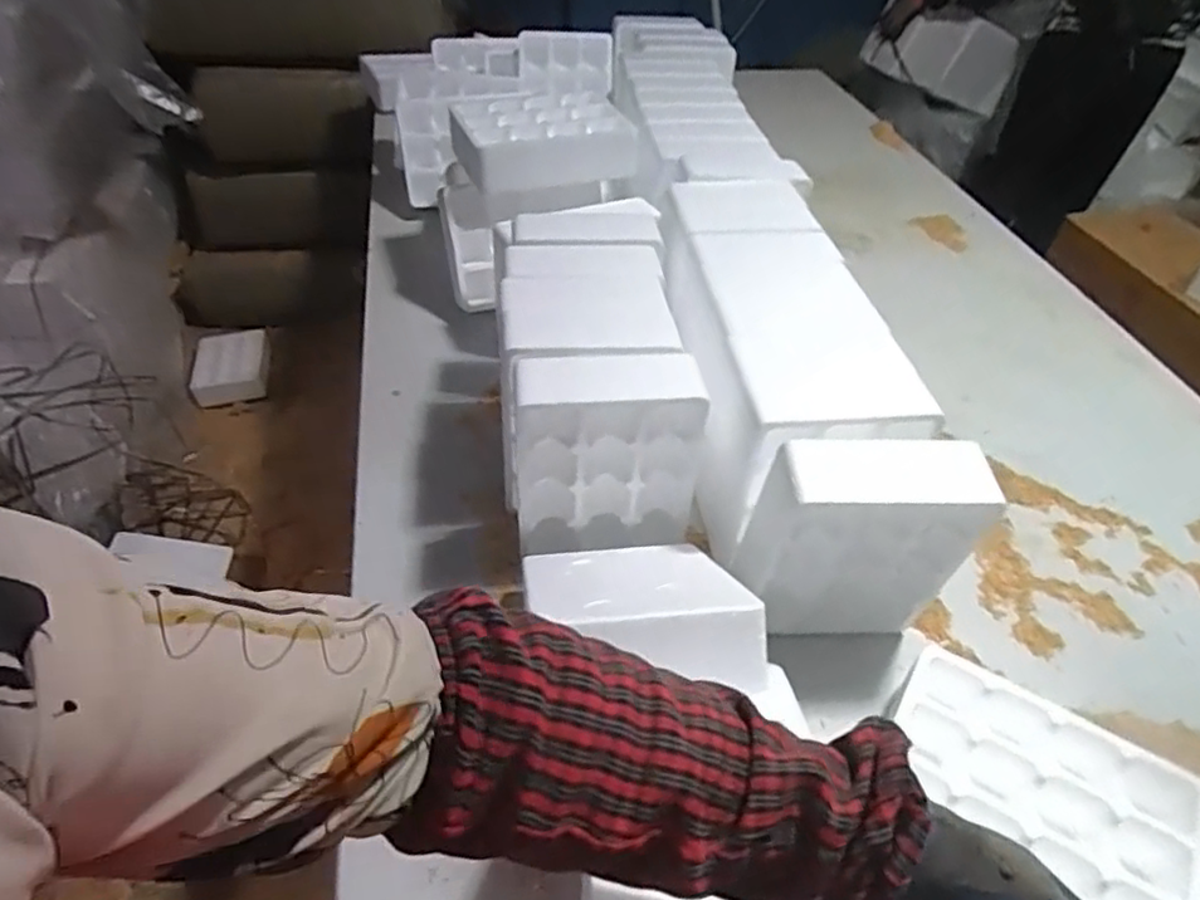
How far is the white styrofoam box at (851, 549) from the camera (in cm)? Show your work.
Opposite edges: (749, 519), (999, 519)
True size ≈ 23.8 cm
Size in pixels = 999 − 749 = 250 px
Focal length ≈ 770 px
Distance from the camera = focal length × true size / size in pixels = 770 × 23.8 / 250 = 73.3 cm
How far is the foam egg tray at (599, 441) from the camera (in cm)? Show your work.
Opposite edges: (610, 355), (610, 548)
True size ≈ 19.9 cm
Size in pixels = 548 − 355 = 193 px
Distance from the camera = focal length × true size / size in pixels = 770 × 19.9 / 193 = 79.4 cm
